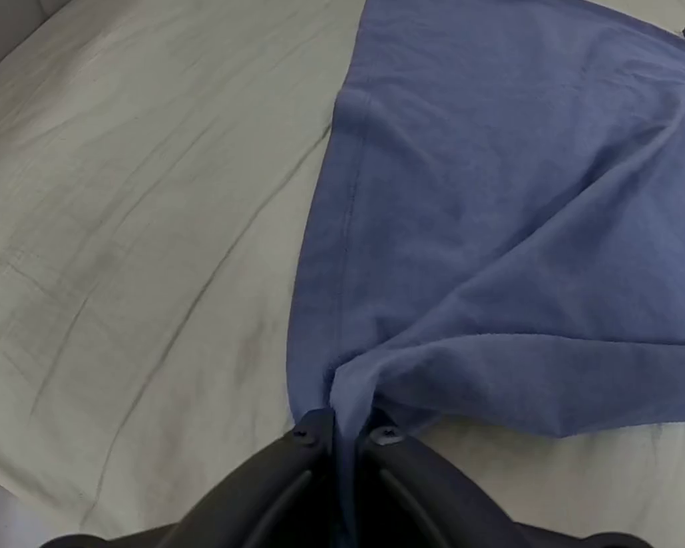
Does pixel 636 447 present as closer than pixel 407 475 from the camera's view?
No

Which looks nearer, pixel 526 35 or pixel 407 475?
pixel 407 475

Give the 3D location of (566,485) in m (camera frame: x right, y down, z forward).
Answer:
(0.086, 0.083, 0.115)

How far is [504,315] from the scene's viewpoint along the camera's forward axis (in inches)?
5.81

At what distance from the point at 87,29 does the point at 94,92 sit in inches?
7.09

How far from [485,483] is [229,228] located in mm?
155

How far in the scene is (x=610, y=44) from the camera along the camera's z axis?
26.8cm

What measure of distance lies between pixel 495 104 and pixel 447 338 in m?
0.163

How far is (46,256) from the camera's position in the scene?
0.170 metres

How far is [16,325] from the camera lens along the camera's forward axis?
150mm

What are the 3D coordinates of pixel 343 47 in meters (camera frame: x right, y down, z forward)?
(0.001, -0.168, 0.249)

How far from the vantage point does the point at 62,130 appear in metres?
0.223

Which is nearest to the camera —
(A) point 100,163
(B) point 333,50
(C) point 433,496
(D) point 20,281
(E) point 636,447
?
(C) point 433,496

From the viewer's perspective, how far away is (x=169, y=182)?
0.190 m

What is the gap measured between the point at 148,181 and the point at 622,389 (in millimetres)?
257

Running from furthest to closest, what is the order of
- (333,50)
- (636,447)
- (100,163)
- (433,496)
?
(333,50) > (100,163) > (636,447) > (433,496)

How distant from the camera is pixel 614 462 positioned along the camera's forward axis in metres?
0.118

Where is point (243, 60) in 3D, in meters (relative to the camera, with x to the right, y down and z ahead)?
(-0.074, -0.157, 0.245)

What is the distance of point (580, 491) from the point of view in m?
0.114

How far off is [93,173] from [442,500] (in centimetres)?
24.4

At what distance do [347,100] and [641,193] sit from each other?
0.188m

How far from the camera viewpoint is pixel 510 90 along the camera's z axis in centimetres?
22.4

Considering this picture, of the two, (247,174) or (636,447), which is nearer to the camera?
(636,447)
